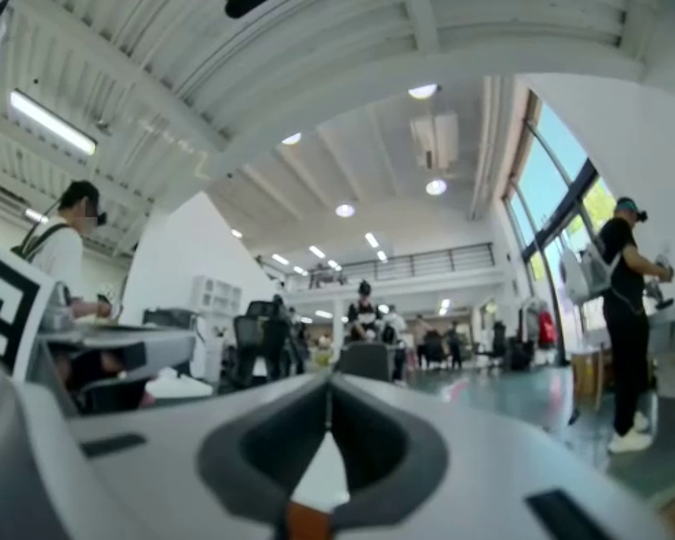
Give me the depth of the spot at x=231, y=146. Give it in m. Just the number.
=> 1.589
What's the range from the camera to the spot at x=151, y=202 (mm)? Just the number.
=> 2395
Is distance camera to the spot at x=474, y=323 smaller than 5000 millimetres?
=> No
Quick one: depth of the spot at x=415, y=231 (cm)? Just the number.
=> 677.5
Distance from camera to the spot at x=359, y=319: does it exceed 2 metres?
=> Yes
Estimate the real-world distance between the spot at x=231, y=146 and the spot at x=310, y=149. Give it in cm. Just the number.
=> 496.3
